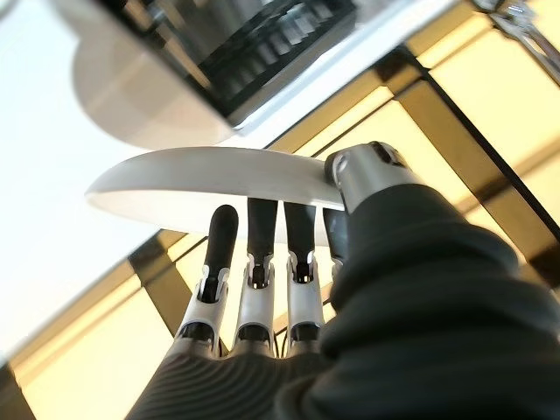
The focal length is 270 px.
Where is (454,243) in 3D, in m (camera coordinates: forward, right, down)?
(0.061, 0.040, 0.006)

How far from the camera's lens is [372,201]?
3.22 inches

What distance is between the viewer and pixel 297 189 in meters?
0.105

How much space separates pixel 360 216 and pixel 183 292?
21.98 inches

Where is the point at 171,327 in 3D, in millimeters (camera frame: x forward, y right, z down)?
(573, -222, 239)

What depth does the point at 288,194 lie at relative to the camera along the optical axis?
4.11 inches

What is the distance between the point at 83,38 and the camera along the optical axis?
6.48 inches

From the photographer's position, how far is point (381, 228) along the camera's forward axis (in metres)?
0.073

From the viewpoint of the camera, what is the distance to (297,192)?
0.344 feet

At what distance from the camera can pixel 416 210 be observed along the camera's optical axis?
0.239 ft

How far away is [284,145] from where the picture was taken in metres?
0.482

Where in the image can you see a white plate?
(201, 189)
